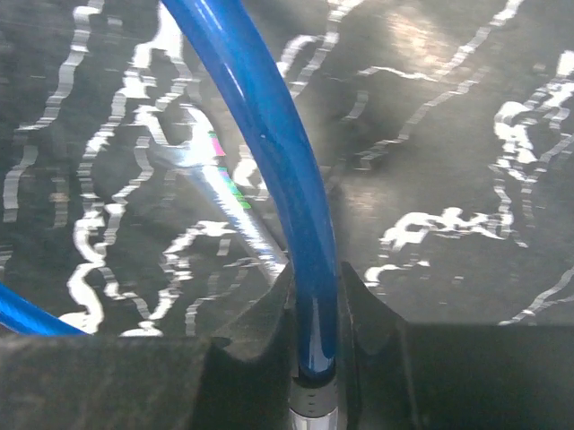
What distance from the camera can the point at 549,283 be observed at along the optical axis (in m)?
0.203

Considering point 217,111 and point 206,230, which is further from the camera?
point 206,230

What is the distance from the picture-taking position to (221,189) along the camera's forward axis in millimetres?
209

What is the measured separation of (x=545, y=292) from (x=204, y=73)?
21.5 cm

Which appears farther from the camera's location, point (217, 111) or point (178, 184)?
point (178, 184)

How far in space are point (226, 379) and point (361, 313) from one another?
2.07 inches

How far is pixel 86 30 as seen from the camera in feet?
0.612

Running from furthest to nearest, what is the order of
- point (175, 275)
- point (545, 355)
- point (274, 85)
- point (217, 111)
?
point (175, 275) > point (217, 111) > point (274, 85) > point (545, 355)

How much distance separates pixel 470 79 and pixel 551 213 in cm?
8.3

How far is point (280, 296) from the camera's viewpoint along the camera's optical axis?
0.104m

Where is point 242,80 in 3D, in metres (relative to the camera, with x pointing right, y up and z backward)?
(-0.008, 0.026, -0.076)

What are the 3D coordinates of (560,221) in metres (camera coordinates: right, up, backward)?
(0.141, -0.003, -0.187)

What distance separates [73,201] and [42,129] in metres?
0.040

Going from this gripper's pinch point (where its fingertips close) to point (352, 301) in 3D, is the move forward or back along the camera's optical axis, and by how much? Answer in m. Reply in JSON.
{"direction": "back", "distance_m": 0.052}

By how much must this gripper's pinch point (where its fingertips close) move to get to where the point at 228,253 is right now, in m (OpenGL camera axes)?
(-0.040, -0.003, -0.078)

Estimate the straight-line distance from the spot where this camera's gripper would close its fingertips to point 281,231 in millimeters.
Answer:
67

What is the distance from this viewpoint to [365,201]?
0.656 feet

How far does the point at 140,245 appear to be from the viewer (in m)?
0.234

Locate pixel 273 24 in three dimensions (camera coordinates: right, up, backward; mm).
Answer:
(-5, 83, -172)

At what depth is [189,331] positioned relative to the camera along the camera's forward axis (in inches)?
10.15

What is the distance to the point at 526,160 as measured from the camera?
177 millimetres

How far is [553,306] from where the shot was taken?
20.8 centimetres

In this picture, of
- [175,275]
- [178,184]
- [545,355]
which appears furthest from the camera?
[175,275]

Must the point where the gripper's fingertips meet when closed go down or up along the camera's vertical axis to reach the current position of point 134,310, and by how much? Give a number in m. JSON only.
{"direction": "down", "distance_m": 0.042}

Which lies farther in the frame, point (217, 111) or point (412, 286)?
point (412, 286)

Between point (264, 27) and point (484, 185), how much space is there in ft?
0.423
